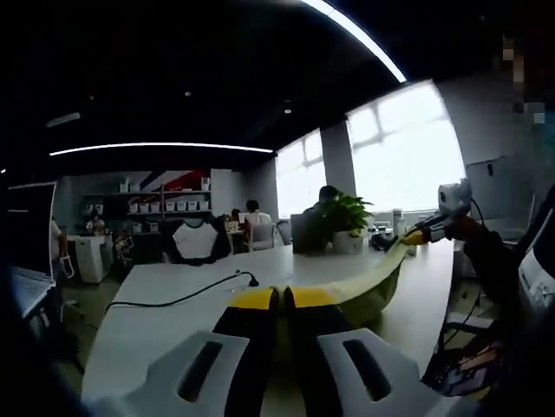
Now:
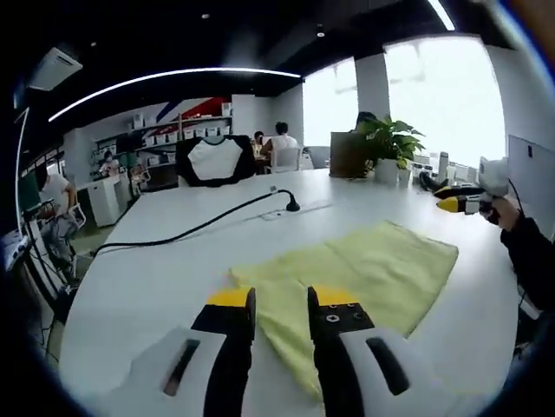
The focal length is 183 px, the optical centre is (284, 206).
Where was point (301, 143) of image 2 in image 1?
[275, 217]
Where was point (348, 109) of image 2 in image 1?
[316, 181]
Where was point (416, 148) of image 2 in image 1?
[367, 215]
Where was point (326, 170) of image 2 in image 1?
[290, 247]
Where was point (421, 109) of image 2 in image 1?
[382, 169]
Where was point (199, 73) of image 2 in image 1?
[181, 146]
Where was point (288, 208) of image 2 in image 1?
[250, 284]
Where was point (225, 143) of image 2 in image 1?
[203, 227]
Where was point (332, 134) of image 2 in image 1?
[292, 216]
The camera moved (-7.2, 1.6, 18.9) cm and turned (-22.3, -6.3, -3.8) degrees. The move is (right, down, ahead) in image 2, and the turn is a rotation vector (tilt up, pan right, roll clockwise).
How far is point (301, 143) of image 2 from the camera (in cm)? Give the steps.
Match in image 1: (275, 217)
Lens distortion: small
Corrected for the turn = (275, 217) rotated by (22.3, 6.3, 3.8) degrees = (297, 143)
Disparity in x = 297 − 301 = -4 px, too small to triangulate
Depth by eye ≈ 433.4 cm
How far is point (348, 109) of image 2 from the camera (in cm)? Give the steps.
Match in image 1: (316, 181)
Lens distortion: too large to triangulate
Depth by eye ≈ 284.1 cm
